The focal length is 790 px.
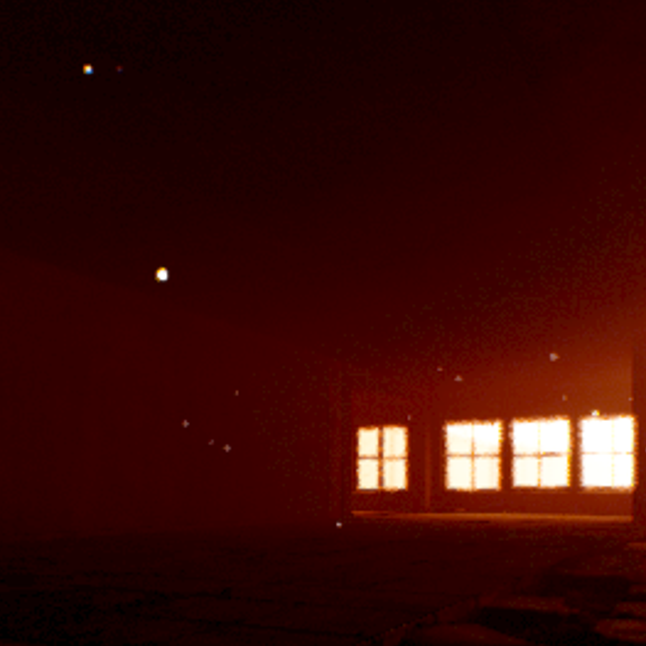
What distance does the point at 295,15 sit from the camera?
158 inches

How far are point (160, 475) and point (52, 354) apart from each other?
6.56 feet

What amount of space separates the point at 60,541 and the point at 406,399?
32.8ft

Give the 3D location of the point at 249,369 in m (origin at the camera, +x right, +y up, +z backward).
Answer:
(-1.03, -0.72, -10.82)

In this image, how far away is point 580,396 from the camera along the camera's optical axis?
16.0 meters

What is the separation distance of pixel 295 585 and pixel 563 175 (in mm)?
3591

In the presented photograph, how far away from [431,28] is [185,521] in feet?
21.8

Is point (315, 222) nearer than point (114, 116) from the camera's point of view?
No

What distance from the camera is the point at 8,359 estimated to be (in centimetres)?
719

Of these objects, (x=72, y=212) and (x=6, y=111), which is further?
(x=72, y=212)

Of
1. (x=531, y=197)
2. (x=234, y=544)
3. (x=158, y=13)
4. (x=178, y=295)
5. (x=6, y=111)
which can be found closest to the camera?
(x=158, y=13)

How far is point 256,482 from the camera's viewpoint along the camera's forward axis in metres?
10.6

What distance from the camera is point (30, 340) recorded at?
7464 millimetres

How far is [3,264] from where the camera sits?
7.33m

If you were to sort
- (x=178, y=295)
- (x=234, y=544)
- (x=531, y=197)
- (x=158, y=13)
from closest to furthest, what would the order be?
(x=158, y=13)
(x=531, y=197)
(x=234, y=544)
(x=178, y=295)

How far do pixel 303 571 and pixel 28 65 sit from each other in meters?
3.05

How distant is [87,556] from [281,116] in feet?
10.4

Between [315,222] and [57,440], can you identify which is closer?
[315,222]

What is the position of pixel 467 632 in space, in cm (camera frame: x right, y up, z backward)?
(51, -109, -261)

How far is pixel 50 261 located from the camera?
775cm

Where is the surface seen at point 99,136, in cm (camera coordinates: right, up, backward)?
(-139, 108, -518)

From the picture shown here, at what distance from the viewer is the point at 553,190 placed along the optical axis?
6.08m

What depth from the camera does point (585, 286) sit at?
28.6 ft
